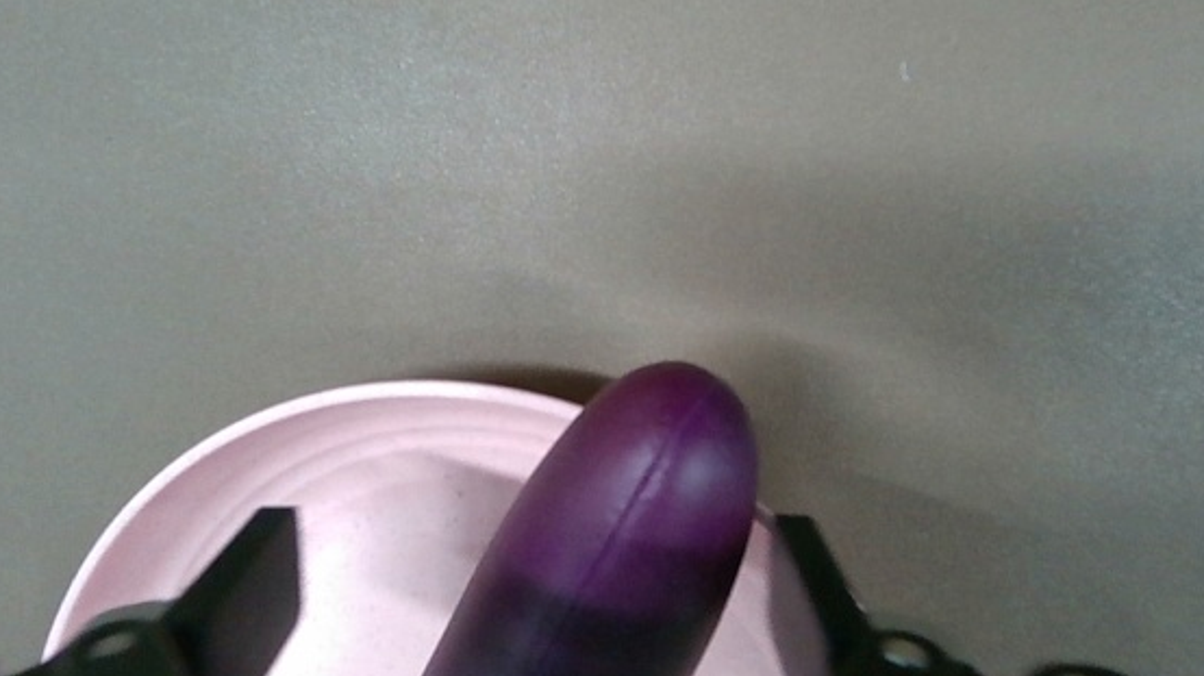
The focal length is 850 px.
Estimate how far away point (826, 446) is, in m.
0.171
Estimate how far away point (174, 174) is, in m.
0.196
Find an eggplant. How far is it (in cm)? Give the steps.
Location: (596, 579)
Edges: (495, 540), (706, 648)
Apparent size = √((706 − 495)² + (648 − 540)²) = 237 px
True size ≈ 3.8 cm
Distance = focal length × true size ÷ apparent size = 850 × 3.8 ÷ 237 = 13.6 cm
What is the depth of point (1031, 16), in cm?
16.1
